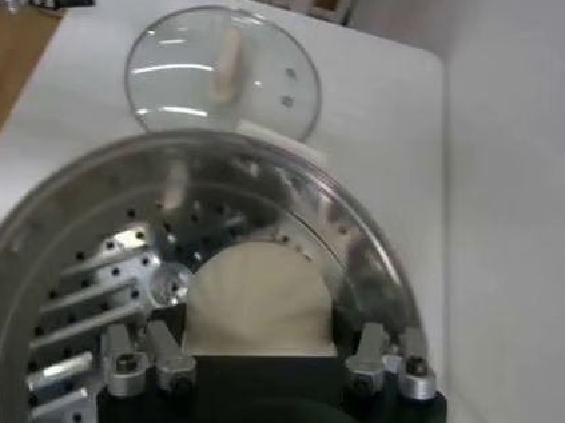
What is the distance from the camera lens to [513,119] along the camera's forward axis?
55.1 cm

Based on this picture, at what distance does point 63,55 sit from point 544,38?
1.977ft

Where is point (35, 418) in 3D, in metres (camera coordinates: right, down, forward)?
(-0.168, 0.141, 0.282)

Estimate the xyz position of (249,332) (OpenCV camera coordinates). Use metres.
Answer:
(-0.017, 0.061, 0.223)

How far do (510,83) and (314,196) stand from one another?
36.8 cm

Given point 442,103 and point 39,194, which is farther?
point 442,103

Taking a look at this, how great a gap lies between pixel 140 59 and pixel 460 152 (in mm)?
472

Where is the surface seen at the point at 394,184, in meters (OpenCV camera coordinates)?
(0.154, -0.037, 0.637)

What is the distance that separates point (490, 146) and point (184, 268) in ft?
1.42

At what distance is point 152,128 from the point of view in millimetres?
565

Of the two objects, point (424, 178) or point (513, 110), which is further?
point (424, 178)

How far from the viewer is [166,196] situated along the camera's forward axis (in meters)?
0.37

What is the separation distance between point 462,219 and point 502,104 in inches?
5.94

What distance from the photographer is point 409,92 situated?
0.72 metres

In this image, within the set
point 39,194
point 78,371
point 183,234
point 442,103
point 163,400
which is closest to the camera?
point 163,400

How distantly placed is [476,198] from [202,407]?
1.754 feet

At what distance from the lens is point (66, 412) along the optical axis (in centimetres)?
29.0

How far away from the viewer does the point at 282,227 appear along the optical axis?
383mm

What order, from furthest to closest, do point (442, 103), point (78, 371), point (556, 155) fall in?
point (442, 103) > point (556, 155) > point (78, 371)

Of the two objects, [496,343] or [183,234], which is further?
[496,343]

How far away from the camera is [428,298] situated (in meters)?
0.57

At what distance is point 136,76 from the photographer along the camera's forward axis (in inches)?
23.40

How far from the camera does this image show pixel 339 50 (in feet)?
2.39
